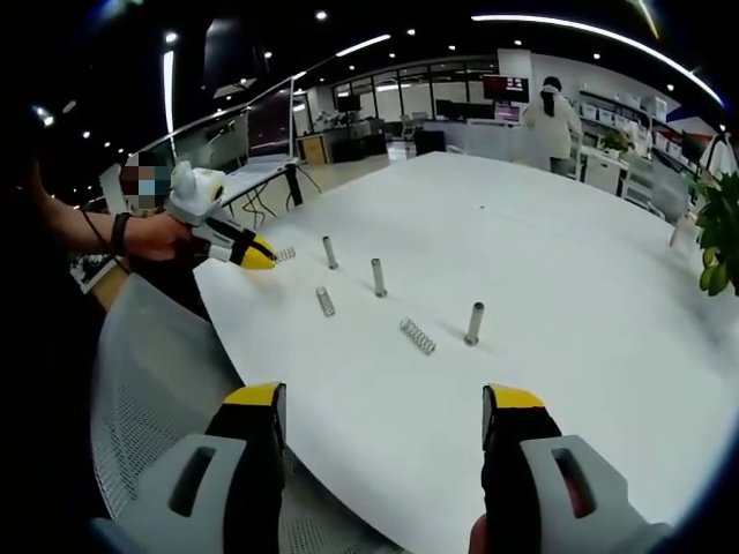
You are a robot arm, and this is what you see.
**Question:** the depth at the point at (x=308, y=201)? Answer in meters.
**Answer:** 0.726m

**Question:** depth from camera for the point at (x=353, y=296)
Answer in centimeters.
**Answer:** 35.3cm

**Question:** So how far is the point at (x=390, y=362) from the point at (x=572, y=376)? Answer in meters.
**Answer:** 0.216m

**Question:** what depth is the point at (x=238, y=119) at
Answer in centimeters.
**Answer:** 448.6cm

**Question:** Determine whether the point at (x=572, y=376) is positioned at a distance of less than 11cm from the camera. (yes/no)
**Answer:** No

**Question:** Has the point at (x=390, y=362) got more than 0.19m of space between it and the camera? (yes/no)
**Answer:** Yes

